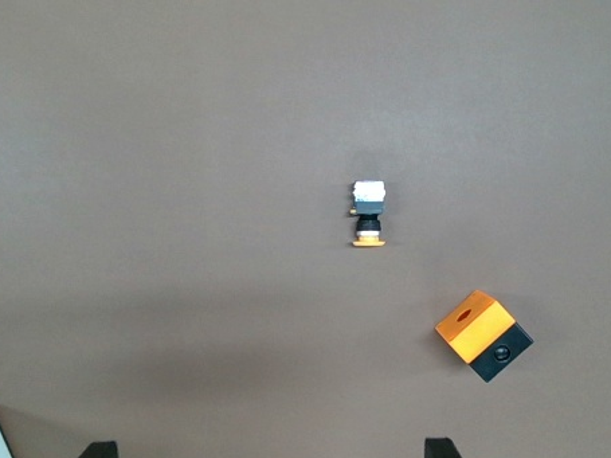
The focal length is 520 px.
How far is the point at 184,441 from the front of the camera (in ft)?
2.178

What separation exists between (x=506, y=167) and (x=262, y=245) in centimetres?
31.1

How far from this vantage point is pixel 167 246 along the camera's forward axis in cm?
64.9

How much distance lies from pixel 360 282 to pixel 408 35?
300 millimetres

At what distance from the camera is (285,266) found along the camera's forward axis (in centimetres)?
64.6

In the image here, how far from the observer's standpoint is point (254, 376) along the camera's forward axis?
656mm

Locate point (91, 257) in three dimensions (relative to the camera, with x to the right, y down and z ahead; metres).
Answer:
(-0.269, 0.036, 0.652)

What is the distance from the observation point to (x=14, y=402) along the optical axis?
66.7 centimetres

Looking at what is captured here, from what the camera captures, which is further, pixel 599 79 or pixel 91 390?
pixel 91 390

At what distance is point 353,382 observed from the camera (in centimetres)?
65.2

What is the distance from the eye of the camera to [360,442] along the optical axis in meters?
0.657

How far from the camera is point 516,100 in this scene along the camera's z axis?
2.049 ft

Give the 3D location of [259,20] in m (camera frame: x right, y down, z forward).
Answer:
(-0.054, -0.245, 0.628)

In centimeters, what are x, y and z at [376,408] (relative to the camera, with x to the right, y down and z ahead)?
(9.1, 23.1, 65.4)

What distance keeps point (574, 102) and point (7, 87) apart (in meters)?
0.684

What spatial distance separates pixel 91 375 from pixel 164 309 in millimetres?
132

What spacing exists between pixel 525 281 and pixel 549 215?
8.5 cm

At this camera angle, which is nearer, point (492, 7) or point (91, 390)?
point (492, 7)

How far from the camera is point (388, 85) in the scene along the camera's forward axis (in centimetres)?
62.8

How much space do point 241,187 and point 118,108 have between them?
6.95 inches
